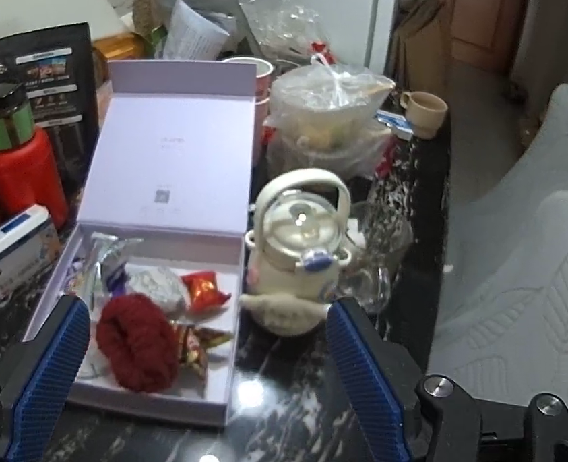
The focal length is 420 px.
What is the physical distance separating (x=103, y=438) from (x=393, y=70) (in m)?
1.088

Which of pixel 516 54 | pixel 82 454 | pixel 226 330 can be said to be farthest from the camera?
pixel 516 54

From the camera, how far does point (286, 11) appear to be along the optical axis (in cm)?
76.6

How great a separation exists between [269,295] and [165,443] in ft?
0.609

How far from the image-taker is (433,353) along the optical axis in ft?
1.846

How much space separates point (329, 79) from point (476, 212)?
1.973ft

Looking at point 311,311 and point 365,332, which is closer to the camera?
point 365,332

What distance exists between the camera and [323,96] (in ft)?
1.806

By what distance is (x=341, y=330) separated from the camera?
0.371 ft

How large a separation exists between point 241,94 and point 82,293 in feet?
1.182

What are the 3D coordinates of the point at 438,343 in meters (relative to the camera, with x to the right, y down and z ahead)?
(0.230, 0.166, 0.566)

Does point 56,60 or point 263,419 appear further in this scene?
point 56,60

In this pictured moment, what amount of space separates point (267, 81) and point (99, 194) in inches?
11.85

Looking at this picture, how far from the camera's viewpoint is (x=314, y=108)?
544 millimetres

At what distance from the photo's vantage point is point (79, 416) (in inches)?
14.56

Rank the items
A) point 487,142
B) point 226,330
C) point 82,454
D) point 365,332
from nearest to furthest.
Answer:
point 365,332, point 82,454, point 226,330, point 487,142

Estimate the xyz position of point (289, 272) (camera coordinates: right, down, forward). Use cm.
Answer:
(0.6, 4.0, 40.0)

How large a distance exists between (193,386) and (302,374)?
0.394 ft

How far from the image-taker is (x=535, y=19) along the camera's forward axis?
2755 millimetres

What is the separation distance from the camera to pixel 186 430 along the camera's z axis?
383mm

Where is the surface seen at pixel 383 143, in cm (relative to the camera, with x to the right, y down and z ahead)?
(15.8, -13.2, 62.8)

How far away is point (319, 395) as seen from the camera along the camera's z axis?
1.414ft

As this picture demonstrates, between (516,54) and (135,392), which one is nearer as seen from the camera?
(135,392)
